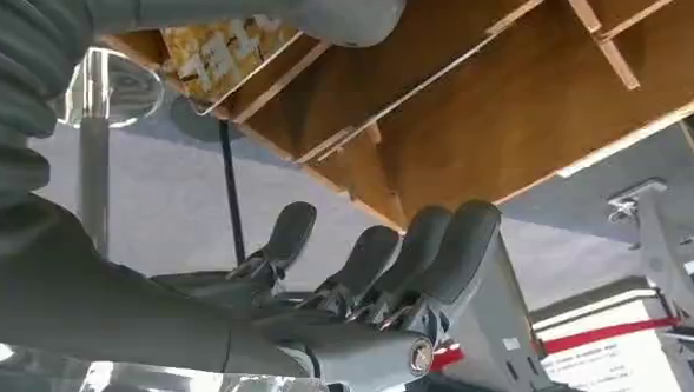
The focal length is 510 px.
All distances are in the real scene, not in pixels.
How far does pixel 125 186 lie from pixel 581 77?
73.82 inches

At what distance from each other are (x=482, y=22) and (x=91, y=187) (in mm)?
1265

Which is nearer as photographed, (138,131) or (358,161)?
(358,161)

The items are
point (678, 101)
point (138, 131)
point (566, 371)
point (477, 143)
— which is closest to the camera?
point (678, 101)

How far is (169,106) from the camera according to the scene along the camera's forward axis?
151.9cm

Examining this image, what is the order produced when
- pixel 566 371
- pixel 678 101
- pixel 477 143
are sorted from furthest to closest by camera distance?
1. pixel 566 371
2. pixel 477 143
3. pixel 678 101

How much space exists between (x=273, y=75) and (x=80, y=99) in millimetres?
1401

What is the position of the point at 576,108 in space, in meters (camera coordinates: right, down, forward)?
(0.078, -0.029, 0.166)

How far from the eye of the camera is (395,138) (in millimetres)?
218

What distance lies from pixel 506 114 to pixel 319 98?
0.07 metres

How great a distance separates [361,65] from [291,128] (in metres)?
0.03

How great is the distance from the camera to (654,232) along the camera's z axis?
3112 millimetres

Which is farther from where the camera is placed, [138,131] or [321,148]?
[138,131]

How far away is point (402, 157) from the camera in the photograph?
214mm

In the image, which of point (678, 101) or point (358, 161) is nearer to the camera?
point (678, 101)

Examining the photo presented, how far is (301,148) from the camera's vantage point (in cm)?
17.8

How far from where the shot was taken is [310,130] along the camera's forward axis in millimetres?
176

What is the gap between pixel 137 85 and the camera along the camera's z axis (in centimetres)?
138.5

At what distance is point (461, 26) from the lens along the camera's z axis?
146mm

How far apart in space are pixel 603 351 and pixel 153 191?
5040 millimetres

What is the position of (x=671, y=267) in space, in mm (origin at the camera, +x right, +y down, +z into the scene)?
(2014, 447, 2965)

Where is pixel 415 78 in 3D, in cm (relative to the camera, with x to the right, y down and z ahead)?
(2.1, -3.5, 15.1)

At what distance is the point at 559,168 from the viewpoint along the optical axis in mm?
167
